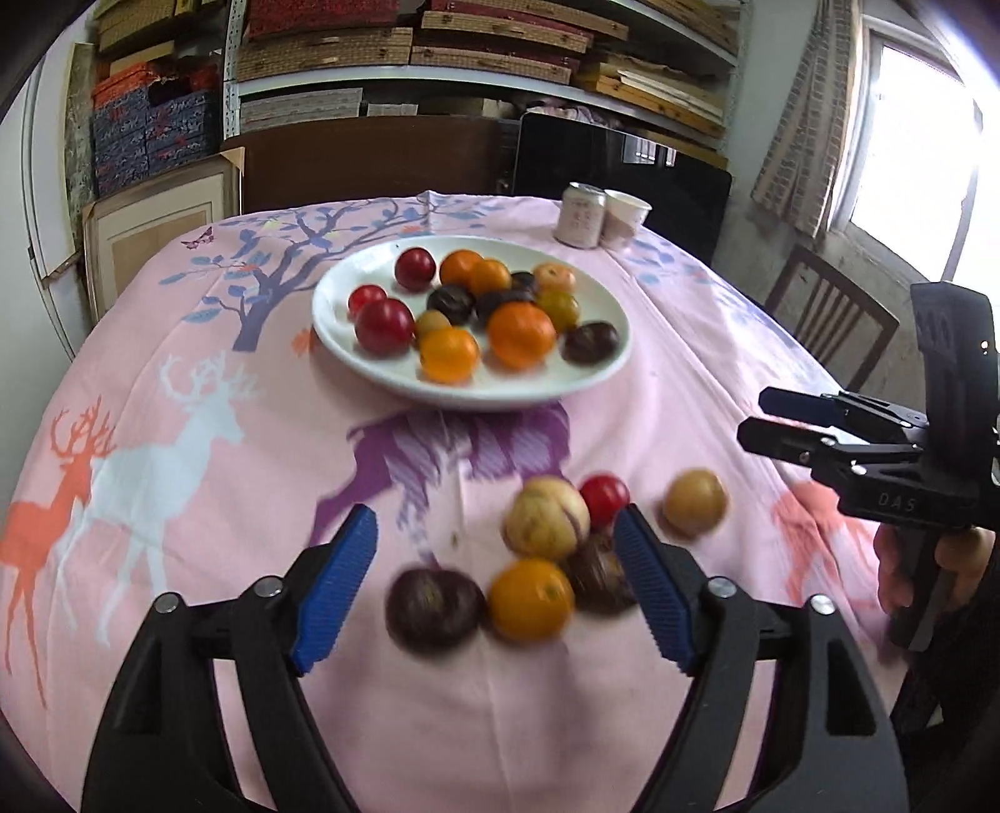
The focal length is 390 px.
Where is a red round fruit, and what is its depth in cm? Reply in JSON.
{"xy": [383, 326], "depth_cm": 24.3}
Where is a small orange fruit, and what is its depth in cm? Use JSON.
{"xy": [532, 602], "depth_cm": 13.5}
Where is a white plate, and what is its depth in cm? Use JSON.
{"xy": [366, 266], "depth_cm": 32.3}
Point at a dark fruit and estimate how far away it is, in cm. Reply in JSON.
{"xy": [435, 608], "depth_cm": 13.9}
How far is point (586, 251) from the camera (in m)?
0.51
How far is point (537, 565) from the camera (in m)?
0.15
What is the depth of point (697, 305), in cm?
41.8
